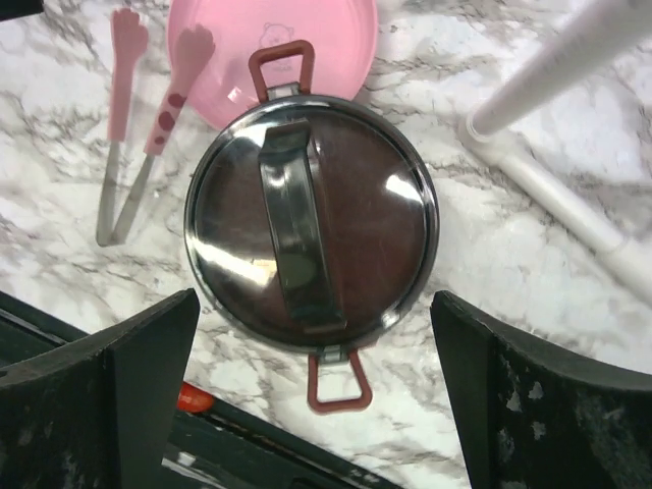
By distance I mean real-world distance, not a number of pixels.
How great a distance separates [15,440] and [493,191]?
0.389 metres

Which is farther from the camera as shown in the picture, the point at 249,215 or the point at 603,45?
the point at 249,215

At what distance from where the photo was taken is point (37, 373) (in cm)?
7.5

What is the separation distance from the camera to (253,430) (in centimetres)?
43.7

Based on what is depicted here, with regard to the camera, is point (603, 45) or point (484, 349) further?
point (603, 45)

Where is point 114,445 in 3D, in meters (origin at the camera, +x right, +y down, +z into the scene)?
(-0.050, 0.046, 0.091)

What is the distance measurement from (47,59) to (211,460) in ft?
1.544

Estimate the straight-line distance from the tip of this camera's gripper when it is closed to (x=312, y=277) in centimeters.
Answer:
3.9

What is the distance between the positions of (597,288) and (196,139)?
1.388 feet

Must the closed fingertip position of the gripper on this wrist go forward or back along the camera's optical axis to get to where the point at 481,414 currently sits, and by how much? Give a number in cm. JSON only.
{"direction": "back", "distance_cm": 4.8}

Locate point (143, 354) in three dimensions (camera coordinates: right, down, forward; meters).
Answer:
(-0.049, 0.028, 0.105)

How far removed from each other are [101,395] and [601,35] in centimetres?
20.3

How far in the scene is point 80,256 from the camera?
0.437m

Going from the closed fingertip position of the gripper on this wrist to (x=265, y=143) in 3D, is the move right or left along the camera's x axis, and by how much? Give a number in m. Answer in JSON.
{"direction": "left", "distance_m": 0.026}

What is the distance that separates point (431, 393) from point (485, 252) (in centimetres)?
15.3

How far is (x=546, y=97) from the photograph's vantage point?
22.1cm

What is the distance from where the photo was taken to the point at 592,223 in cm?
34.8

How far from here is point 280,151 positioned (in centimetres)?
18.8

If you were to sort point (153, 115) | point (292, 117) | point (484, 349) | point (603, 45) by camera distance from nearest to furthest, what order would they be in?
point (484, 349) → point (603, 45) → point (292, 117) → point (153, 115)

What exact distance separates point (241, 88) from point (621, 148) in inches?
14.36

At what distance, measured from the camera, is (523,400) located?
79 mm

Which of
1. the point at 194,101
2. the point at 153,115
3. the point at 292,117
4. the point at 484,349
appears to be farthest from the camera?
the point at 153,115

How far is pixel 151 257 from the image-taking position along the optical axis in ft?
1.403

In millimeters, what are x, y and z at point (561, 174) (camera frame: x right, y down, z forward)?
(219, -68, 372)

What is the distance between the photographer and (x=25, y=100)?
0.427 m

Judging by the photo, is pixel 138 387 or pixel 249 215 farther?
pixel 249 215

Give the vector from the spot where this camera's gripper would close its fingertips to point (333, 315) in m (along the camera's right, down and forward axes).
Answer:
(0.008, 0.014, 0.047)
